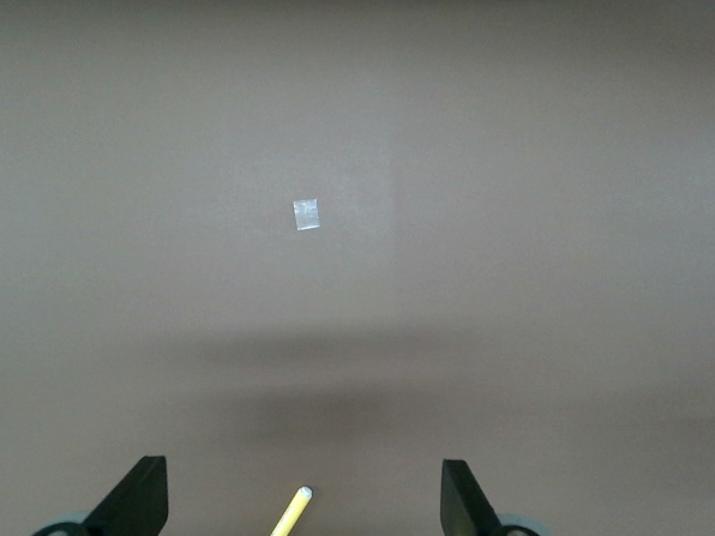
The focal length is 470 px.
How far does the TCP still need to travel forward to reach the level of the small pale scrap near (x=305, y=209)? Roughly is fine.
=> Close to 0.33 m.
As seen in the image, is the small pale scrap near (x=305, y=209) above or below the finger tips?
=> The small pale scrap near (x=305, y=209) appears above the finger tips in the image.
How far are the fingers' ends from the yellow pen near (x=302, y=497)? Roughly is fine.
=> Looks like 0.37 m.
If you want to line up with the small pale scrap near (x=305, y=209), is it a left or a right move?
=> Going by the photo, left.
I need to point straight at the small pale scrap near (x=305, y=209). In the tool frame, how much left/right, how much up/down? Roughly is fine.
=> The gripper should go 0.02 m to the left and 0.12 m up.
